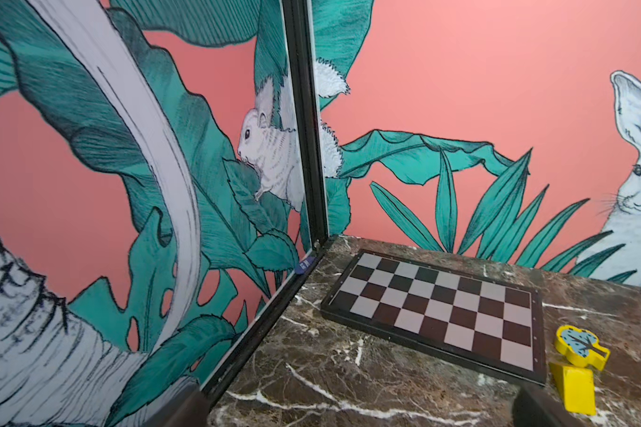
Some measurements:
What is the true length of the chequered board, not its size in pixels?
A) 17.3 centimeters B) 26.7 centimeters
=> B
I'm trying to tell which is farther from the camera, the yellow block at column 574, row 379 or the chequered board.
A) the yellow block B) the chequered board
=> B
